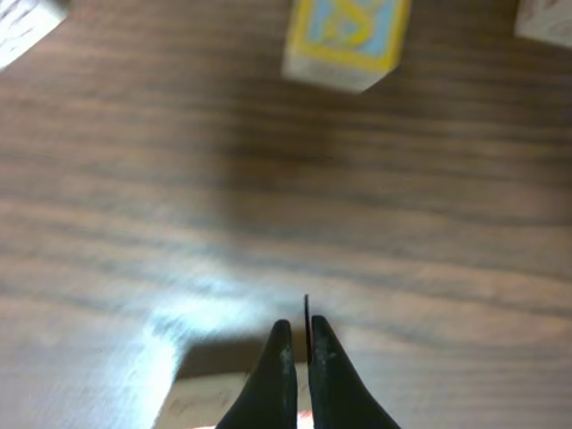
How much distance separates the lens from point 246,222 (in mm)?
143

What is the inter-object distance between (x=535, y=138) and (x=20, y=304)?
202 mm

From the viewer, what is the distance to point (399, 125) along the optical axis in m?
0.14

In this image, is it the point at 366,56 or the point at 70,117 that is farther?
the point at 70,117

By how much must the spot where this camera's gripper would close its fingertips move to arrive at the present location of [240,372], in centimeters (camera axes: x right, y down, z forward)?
(-1.9, 2.6, 5.4)

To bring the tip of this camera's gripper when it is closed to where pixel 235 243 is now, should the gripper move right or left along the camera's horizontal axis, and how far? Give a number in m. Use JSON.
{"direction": "left", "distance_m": 0.020}

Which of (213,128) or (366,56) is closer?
(366,56)

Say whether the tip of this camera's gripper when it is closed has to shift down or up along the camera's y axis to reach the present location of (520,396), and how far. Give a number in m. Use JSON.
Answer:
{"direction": "down", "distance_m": 0.040}

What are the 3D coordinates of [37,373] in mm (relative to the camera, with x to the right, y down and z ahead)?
(-93, 60, 145)

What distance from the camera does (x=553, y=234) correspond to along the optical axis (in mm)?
149

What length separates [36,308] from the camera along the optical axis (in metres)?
0.14

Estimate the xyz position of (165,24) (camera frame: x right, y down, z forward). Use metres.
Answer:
(-0.042, -0.066, 0.134)

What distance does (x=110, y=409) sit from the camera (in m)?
0.15

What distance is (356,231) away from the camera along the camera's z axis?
0.477 feet

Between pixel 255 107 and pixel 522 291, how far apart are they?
12.6cm

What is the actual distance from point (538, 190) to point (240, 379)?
0.14 meters

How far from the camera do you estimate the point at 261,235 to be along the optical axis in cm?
14.4

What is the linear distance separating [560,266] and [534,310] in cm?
2.0

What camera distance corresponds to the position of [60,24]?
0.433ft

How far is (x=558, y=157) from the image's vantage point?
14.6 cm

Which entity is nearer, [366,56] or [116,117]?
[366,56]

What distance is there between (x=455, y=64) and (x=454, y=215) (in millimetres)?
56

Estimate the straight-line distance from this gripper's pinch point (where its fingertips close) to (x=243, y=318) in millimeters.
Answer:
55

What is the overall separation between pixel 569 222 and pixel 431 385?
0.08 metres

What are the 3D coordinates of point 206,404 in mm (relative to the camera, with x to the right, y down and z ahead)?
(-27, 66, 134)
